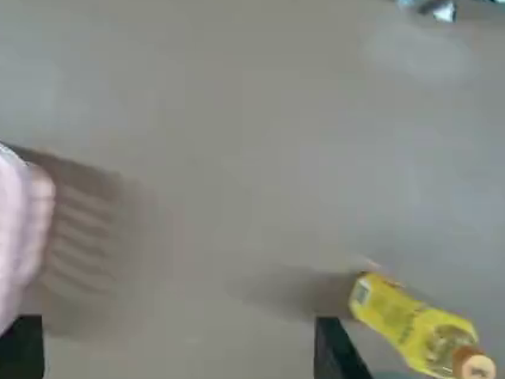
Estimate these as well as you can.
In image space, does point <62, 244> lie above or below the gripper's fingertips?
Above.

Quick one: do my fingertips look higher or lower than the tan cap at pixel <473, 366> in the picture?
Higher.

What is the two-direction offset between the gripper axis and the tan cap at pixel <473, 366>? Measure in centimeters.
Right: 21.6 centimeters, down: 12.8 centimeters.

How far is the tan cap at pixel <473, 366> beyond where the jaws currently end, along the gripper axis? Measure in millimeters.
196 millimeters.

